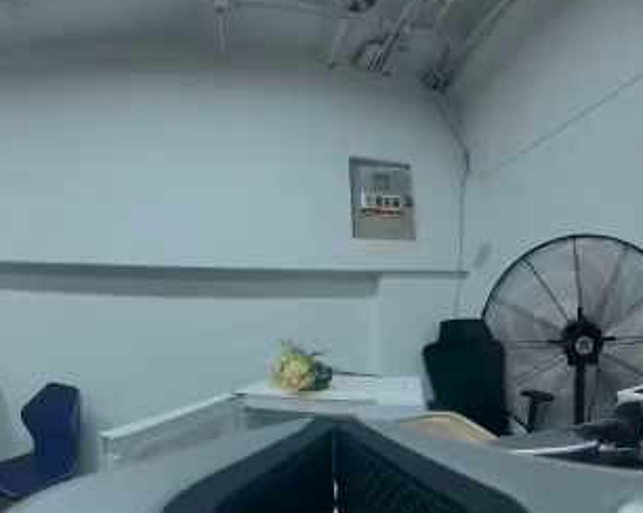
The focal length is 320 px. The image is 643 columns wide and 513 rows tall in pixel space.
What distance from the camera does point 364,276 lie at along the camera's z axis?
6.593 feet

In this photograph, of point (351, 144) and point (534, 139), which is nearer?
point (534, 139)

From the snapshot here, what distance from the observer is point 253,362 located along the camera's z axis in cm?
176.1

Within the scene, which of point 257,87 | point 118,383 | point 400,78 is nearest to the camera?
point 118,383

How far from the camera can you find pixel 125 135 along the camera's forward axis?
172.3cm

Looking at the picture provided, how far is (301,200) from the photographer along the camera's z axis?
1.892 metres

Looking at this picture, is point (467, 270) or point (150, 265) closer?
point (150, 265)

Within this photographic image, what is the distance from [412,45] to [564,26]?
40.23 inches

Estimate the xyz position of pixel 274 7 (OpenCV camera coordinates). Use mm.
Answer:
(-293, -1496, 1633)

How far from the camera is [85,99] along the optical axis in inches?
66.81

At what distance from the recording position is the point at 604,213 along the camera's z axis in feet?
4.027

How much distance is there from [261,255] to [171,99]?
46.33 inches

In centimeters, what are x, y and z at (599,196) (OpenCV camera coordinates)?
(136.8, -30.9, 124.8)

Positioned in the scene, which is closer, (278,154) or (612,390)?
(612,390)

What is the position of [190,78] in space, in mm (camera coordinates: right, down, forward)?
(-871, -1177, 1884)

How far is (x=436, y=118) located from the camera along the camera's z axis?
7.449 ft

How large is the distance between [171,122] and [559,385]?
2522mm

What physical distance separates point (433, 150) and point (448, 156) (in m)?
0.128

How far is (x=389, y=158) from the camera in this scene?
2096 mm

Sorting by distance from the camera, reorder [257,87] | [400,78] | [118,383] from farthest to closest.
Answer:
1. [400,78]
2. [257,87]
3. [118,383]

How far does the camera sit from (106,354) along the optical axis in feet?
5.192

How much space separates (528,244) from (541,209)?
0.226 meters

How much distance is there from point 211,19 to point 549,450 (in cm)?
252.3
